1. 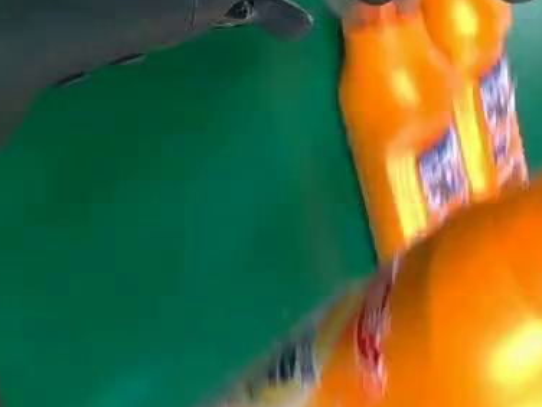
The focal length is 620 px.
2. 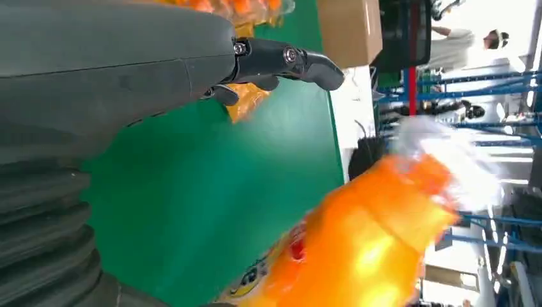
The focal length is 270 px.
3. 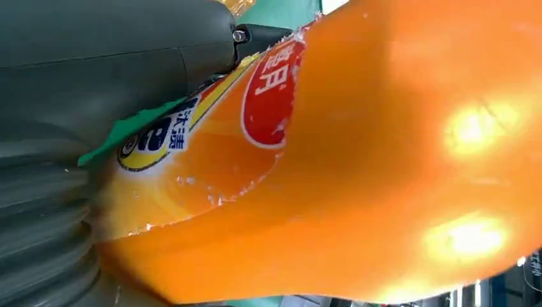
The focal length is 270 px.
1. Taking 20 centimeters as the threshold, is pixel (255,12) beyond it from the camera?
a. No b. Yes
b
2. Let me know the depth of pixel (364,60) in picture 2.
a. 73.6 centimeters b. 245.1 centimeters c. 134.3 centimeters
a
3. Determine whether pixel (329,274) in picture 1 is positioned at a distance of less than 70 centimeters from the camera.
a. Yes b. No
a
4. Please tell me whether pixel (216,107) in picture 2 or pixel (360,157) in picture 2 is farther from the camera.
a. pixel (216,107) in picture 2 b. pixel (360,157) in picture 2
b
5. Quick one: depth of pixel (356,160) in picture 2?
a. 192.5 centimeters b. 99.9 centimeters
b
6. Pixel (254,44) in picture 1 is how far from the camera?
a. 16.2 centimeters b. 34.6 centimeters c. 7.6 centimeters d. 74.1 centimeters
b
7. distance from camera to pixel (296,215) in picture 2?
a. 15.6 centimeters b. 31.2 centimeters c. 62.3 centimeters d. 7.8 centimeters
c
